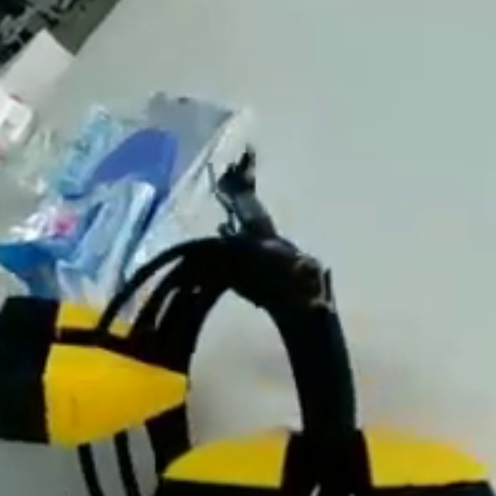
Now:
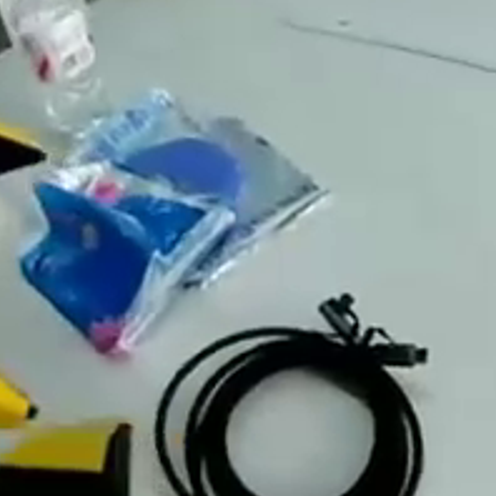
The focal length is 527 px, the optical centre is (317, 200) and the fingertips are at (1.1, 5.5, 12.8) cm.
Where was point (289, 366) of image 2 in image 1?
[218, 296]
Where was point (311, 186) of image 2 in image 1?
[225, 116]
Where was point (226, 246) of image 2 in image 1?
[153, 221]
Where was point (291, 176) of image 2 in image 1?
[212, 118]
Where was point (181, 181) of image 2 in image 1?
[118, 180]
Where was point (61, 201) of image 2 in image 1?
[17, 254]
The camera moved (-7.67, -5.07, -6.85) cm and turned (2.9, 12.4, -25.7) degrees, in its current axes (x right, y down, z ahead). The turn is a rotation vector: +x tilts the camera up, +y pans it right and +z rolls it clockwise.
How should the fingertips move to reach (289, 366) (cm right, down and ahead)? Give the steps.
Same point in image 1: (218, 296)
Lens distortion: small
Corrected for the turn = (218, 296) rotated by (-2.9, -12.4, 25.7) degrees = (53, 248)
Shift in x = 53 − 289 = -236 px
Pixels from centre = 53 − 317 = -264 px
Depth = (focal length × move right − pixels from centre × move ahead) ÷ shift = (527 × (-7.67) − (-264) × (-6.85)) ÷ (-236) = (-4042.09 − 1808.4) ÷ (-236) = -5850.49 ÷ (-236) = 24.8 cm
Right of the camera ≈ -1.4 cm
Down from the camera ≈ 8.2 cm
Offset = (right, down, depth) − fingertips = (-1.4, 8.2, 24.8) − (1.1, 5.5, 12.8) = (-2.5, 2.7, 12.0) cm
Is that point where the fingertips would close? no
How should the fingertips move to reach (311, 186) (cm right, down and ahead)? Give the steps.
Same point in image 1: (225, 116)
Lens distortion: small
Corrected for the turn = (225, 116) rotated by (-2.9, -12.4, 25.7) degrees = (149, 80)
Shift in x = 149 − 311 = -162 px
Pixels from centre = 149 − 317 = -168 px
Depth = (focal length × move right − pixels from centre × move ahead) ÷ shift = (527 × (-7.67) − (-168) × (-6.85)) ÷ (-162) = (-4042.09 − 1150.8) ÷ (-162) = -5192.89 ÷ (-162) = 32.1 cm
Right of the camera = (x − centre x) × depth ÷ focal length = (311 − 317) × 32.1 ÷ 527 = -0.4 cm
Down from the camera = (y − centre y) × depth ÷ focal length = (186 − 200) × 32.1 ÷ 527 = -0.9 cm
Offset = (right, down, depth) − fingertips = (-0.4, -0.9, 32.1) − (1.1, 5.5, 12.8) = (-1.5, -6.4, 19.3) cm
Is that point where the fingertips would close? no
